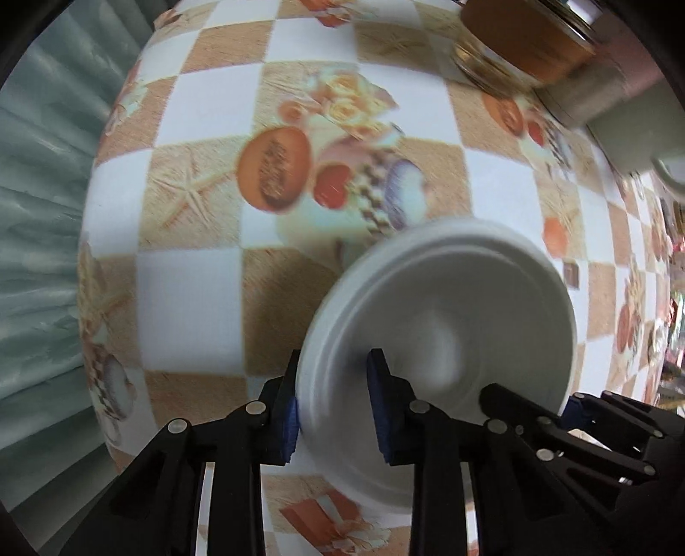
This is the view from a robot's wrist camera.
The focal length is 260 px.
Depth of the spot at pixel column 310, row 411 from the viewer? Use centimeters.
In camera coordinates, the spot at pixel column 310, row 411 has a depth of 8.8 centimetres.

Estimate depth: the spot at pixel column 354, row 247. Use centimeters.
The camera depth at the spot at pixel column 354, row 247 is 13.0 centimetres.

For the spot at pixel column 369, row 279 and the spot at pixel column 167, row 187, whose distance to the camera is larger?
Of the spot at pixel column 369, row 279 and the spot at pixel column 167, row 187, the camera is farther from the spot at pixel column 167, row 187.

